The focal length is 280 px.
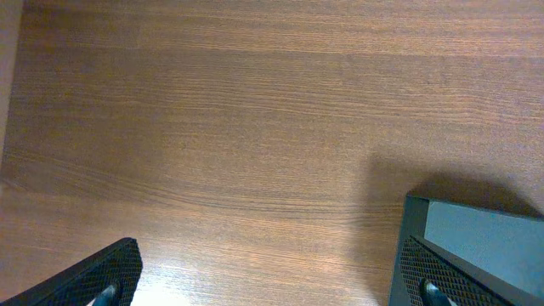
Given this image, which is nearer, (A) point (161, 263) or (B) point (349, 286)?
(B) point (349, 286)

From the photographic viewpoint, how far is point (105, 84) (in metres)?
0.496

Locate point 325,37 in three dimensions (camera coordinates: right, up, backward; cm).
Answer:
(8.9, 19.4, -46.0)

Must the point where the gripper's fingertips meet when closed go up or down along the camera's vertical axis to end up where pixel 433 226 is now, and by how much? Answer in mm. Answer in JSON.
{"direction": "down", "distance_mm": 57}

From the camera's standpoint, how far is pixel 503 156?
1.354 feet

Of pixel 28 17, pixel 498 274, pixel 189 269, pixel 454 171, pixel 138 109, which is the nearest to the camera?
pixel 498 274

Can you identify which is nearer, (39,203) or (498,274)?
(498,274)

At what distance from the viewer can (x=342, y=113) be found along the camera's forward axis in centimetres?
44.4

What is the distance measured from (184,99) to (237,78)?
0.098m

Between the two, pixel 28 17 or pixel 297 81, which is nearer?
pixel 297 81

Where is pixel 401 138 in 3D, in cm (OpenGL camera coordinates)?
(20.1, 2.3, -43.1)

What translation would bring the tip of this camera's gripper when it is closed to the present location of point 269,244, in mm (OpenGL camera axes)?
(-5, -111, -346)

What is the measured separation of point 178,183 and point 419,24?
0.476 m

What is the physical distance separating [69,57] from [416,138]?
2.060ft

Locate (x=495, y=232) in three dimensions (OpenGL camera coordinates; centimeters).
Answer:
(27.0, -9.6, -33.2)

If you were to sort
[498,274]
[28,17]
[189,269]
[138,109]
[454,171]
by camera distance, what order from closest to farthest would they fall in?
[498,274] < [454,171] < [189,269] < [138,109] < [28,17]

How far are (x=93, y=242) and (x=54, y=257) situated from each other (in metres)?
0.080

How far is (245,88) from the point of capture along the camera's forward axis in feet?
1.531

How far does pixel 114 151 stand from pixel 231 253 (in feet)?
0.893

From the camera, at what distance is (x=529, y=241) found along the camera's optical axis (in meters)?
0.327

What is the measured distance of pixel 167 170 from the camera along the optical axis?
0.470m

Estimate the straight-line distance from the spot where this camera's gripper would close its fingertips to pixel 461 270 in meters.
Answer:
0.055

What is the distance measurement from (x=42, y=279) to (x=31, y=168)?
0.650 ft

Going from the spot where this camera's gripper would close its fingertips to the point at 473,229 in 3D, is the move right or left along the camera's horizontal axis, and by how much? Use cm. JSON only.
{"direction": "right", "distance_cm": 24.6}

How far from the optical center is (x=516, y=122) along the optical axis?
0.415 m

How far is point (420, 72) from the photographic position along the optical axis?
0.438 meters

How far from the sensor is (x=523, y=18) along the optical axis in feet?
1.401
